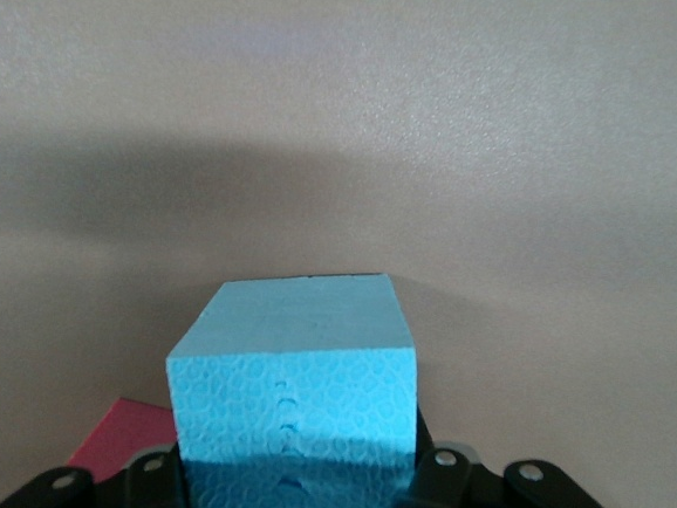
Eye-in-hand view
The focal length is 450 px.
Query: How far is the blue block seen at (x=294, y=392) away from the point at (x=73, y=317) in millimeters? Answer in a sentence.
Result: The actual distance between the blue block seen at (x=294, y=392) and the point at (x=73, y=317) is close to 102 mm.
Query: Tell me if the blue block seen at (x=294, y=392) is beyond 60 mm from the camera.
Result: yes
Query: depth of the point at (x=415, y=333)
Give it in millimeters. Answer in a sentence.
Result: The camera is separated from the point at (x=415, y=333) by 170 mm.
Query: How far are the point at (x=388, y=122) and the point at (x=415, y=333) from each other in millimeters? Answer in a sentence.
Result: The point at (x=388, y=122) and the point at (x=415, y=333) are 77 mm apart.
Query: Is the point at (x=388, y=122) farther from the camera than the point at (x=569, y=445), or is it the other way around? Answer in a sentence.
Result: From the camera's viewpoint, the farther of the point at (x=388, y=122) and the point at (x=569, y=445) is the point at (x=569, y=445).
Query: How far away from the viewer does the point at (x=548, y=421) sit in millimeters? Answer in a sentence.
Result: Relative to the camera, the point at (x=548, y=421) sits at a depth of 181 mm.
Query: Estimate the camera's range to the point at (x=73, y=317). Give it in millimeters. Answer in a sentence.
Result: The camera is separated from the point at (x=73, y=317) by 164 mm.
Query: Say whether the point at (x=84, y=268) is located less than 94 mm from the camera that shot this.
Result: no
